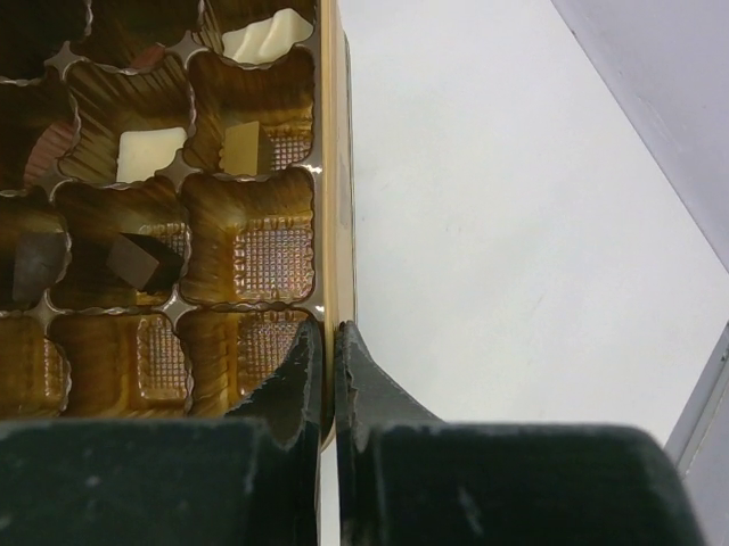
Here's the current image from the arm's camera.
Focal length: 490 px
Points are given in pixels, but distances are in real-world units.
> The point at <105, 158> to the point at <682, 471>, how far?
It's about 53.3 centimeters.
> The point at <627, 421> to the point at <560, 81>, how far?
It's about 30.6 centimeters.
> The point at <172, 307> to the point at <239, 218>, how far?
It's about 4.3 centimeters.
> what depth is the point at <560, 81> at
The depth is 46.8 centimeters.
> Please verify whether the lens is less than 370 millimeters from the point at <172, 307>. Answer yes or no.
yes
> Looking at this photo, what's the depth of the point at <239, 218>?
Estimated at 18.6 centimeters.
